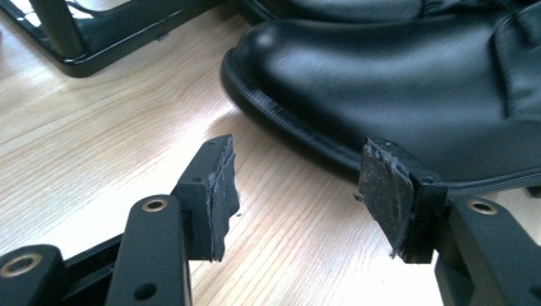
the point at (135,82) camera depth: 19 centimetres
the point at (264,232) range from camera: 17 centimetres
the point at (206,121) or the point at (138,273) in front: the point at (138,273)
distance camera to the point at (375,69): 15 centimetres
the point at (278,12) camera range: 20 centimetres
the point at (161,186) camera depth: 16 centimetres
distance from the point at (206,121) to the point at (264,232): 8 centimetres
